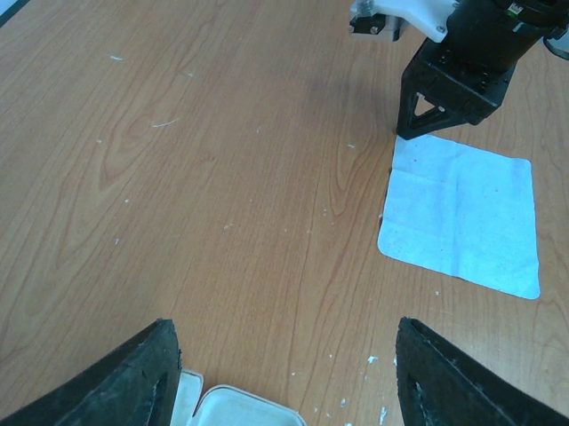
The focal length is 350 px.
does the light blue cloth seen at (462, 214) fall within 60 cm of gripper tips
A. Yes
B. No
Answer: A. Yes
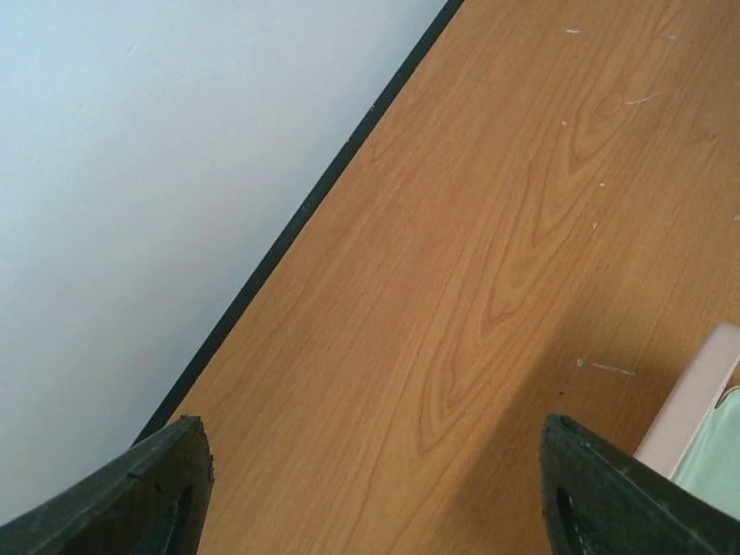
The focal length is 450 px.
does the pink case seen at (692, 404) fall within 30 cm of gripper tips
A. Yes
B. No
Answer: A. Yes
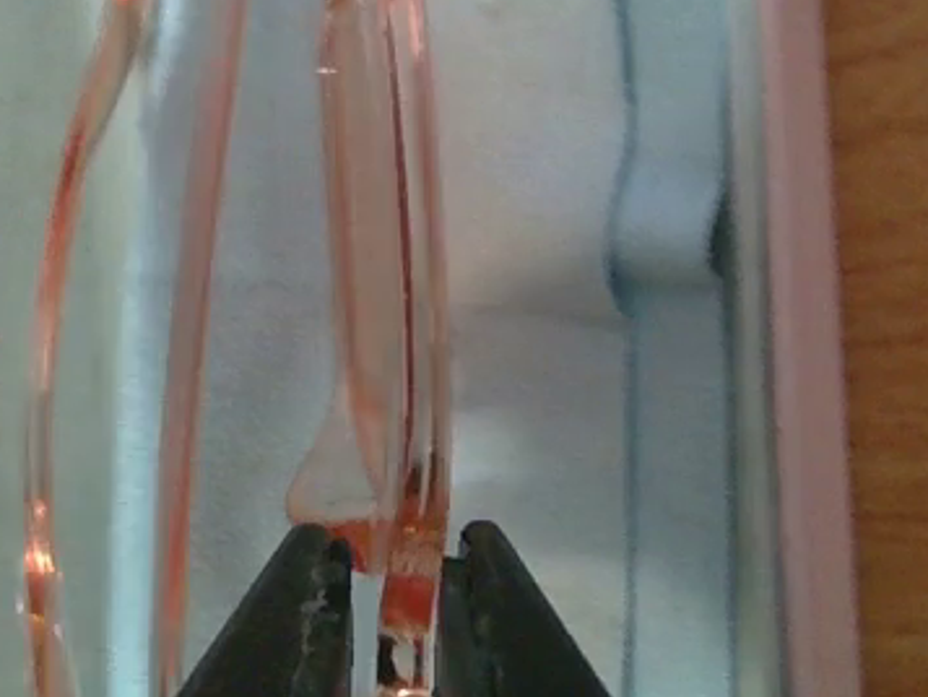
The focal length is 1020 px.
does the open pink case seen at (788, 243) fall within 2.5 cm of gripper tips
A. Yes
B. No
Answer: B. No
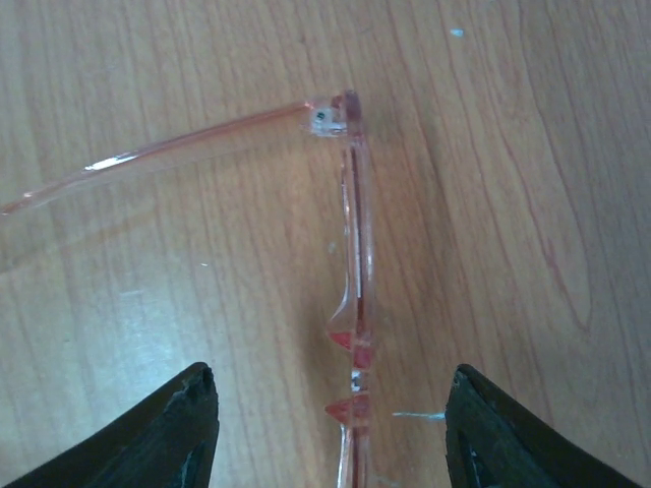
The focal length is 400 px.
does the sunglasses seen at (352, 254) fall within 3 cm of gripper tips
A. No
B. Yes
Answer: A. No
